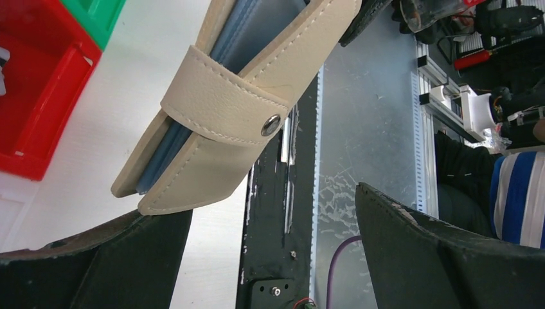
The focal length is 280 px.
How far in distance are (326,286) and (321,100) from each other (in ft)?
0.969

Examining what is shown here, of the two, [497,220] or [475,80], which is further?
[475,80]

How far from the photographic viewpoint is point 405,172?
629mm

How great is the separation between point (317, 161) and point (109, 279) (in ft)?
1.267

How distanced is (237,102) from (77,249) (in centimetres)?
5.6

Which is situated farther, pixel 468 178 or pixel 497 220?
pixel 468 178

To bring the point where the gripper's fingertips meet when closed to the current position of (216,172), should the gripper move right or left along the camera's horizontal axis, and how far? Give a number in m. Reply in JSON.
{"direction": "left", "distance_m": 0.022}

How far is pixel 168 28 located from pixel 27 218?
9.08 inches

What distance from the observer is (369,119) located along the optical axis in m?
0.561

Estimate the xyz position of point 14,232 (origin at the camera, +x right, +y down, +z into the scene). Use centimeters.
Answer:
(-20.4, 5.9, 21.4)

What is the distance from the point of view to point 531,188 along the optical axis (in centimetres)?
80.3

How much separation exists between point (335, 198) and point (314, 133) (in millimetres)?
112

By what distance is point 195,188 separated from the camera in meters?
0.106

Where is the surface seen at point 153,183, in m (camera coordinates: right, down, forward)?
(-0.047, 0.011, 0.105)

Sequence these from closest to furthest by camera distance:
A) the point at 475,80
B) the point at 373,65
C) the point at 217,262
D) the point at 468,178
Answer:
1. the point at 217,262
2. the point at 373,65
3. the point at 468,178
4. the point at 475,80

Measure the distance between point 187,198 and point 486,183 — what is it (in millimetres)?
1080

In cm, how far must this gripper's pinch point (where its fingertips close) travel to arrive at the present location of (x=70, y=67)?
19.4

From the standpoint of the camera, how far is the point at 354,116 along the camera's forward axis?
0.528 m

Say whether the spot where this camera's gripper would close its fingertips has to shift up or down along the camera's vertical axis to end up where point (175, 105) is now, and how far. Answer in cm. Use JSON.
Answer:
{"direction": "up", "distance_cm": 3.4}

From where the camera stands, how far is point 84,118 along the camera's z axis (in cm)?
25.4

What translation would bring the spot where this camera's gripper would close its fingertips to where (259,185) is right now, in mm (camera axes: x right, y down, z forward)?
(-21, 21, 218)

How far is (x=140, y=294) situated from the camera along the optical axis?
0.297ft

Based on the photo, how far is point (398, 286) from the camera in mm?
96

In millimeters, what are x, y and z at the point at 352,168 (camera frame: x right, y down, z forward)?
(136, 23, 500)

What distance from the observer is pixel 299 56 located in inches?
3.50

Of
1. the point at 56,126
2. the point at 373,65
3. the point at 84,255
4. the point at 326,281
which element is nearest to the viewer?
the point at 84,255

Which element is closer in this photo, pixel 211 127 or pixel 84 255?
pixel 84 255
